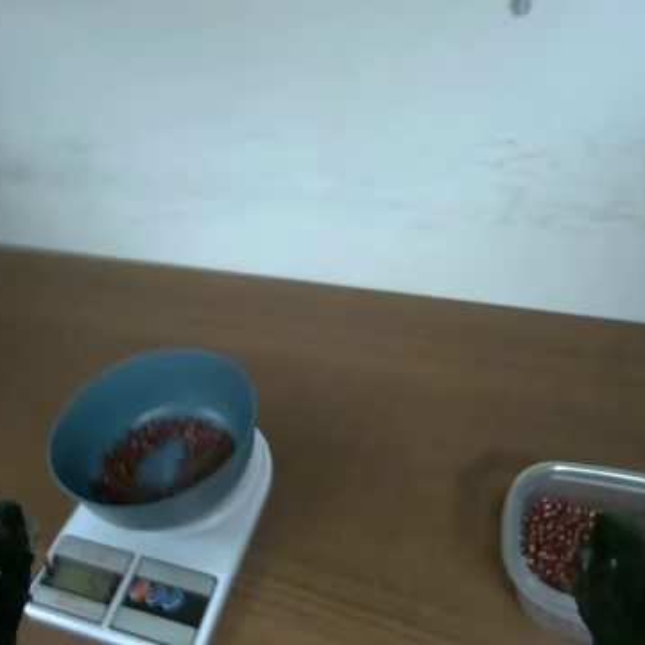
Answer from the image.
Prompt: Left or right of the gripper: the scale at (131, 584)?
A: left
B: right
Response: A

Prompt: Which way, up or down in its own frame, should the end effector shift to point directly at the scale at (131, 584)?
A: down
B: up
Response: A

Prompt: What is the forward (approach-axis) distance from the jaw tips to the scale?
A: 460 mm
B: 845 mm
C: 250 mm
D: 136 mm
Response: C

